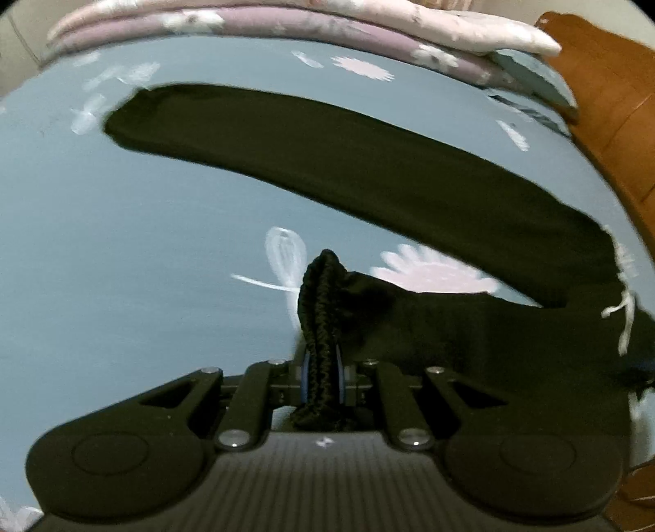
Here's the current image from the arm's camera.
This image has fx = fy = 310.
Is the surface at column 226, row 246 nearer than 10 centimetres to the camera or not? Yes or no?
no
